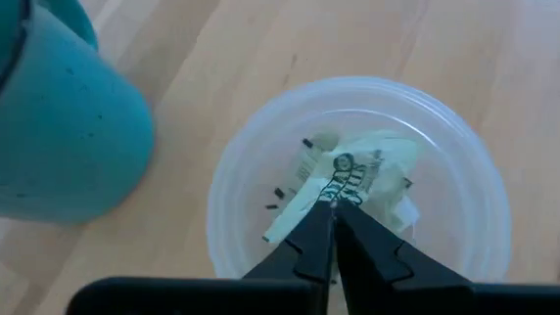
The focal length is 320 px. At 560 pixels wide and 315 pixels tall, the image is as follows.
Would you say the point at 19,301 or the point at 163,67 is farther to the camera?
the point at 163,67

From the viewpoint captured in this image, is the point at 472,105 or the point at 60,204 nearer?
the point at 60,204

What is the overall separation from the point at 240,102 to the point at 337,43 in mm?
74

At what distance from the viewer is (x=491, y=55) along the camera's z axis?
18.3 cm

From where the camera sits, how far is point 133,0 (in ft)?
0.832

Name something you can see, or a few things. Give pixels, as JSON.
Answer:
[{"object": "clear round plastic cup", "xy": [234, 192]}]

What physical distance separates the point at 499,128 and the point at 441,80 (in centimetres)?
4.2

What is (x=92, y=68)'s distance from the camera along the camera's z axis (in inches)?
5.71

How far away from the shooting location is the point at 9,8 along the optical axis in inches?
5.83

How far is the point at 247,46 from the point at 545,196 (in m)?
0.193

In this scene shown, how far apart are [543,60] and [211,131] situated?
0.200 meters

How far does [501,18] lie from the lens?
191 mm

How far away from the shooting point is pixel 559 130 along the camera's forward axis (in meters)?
0.160

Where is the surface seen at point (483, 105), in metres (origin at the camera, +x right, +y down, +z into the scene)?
(0.114, -0.029, 0.172)

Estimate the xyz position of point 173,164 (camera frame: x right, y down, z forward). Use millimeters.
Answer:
(-63, 4, 191)

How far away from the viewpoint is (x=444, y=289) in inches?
1.44

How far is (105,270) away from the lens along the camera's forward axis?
175 mm
